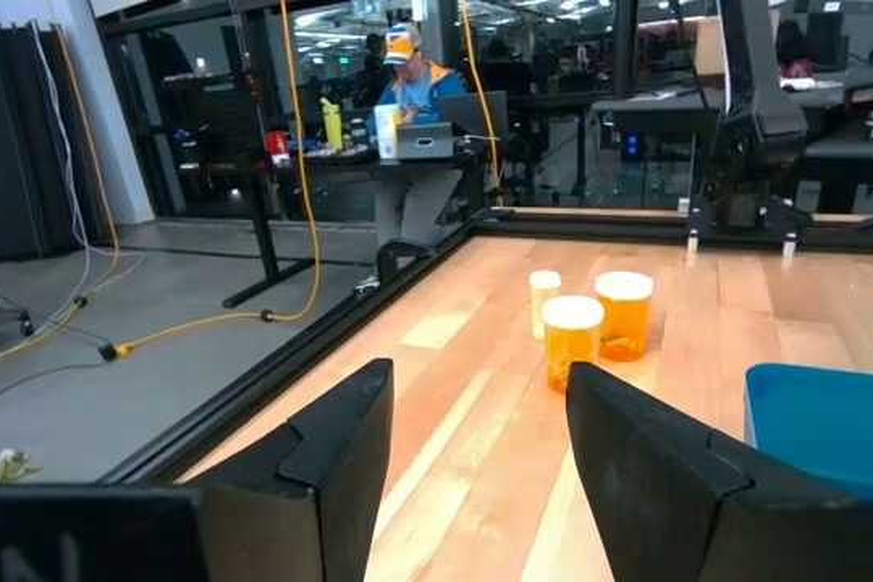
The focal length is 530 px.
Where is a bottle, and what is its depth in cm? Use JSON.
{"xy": [332, 118], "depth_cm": 239.4}
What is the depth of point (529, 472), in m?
0.328
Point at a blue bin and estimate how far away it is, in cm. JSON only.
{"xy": [831, 419], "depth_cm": 29.3}
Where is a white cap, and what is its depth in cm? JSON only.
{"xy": [623, 285], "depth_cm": 42.8}
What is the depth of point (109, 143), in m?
4.099
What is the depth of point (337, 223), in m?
4.155
